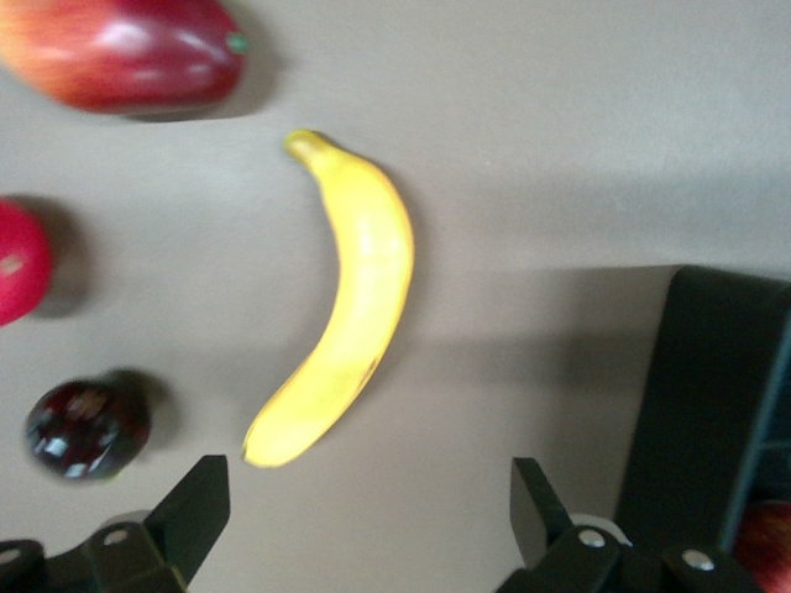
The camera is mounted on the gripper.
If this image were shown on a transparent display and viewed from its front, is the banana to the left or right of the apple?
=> Left.
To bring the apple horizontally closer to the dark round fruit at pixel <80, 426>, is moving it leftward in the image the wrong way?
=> No.
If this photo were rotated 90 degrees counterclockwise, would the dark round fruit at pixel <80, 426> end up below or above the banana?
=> Below.
